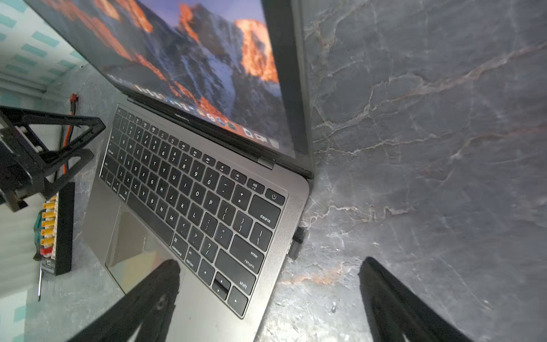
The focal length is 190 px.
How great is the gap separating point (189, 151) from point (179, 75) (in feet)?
0.291

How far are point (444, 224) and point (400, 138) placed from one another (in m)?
0.053

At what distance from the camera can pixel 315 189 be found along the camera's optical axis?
142 mm

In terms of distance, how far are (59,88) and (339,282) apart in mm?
612

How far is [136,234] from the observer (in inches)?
9.54

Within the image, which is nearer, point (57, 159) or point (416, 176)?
point (416, 176)

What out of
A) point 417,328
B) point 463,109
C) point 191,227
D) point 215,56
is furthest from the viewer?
point 191,227

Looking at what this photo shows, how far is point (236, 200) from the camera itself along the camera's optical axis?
0.167 meters

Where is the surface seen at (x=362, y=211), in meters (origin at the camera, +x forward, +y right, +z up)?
(0.126, 0.062, -0.028)

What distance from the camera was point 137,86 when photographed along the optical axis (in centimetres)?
19.8

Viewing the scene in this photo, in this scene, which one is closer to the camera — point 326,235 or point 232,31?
point 232,31

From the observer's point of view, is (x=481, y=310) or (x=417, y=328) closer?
(x=417, y=328)

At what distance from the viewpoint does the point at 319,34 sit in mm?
147

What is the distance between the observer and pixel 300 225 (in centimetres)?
14.6

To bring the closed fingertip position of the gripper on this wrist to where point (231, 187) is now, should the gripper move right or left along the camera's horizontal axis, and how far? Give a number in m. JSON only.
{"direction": "left", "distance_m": 0.034}

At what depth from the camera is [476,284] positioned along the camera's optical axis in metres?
0.103

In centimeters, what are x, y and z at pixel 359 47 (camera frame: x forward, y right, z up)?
(13.5, 6.4, 7.8)

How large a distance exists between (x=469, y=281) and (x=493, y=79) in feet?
0.343

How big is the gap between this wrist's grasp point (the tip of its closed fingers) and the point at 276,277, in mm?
58

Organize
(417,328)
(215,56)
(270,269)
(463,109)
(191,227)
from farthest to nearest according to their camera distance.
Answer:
(191,227), (270,269), (463,109), (215,56), (417,328)

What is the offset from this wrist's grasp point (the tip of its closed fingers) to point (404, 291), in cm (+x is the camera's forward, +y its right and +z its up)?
(-2.4, 5.0, 0.7)

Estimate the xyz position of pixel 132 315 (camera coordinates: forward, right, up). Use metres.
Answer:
(0.065, -0.047, -0.048)

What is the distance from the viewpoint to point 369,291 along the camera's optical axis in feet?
0.294

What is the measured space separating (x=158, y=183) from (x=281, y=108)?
7.39 inches

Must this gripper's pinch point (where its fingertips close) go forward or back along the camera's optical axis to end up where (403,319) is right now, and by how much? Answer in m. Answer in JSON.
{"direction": "back", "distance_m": 0.028}

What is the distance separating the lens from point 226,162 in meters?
0.176

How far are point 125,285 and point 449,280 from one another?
12.94 inches
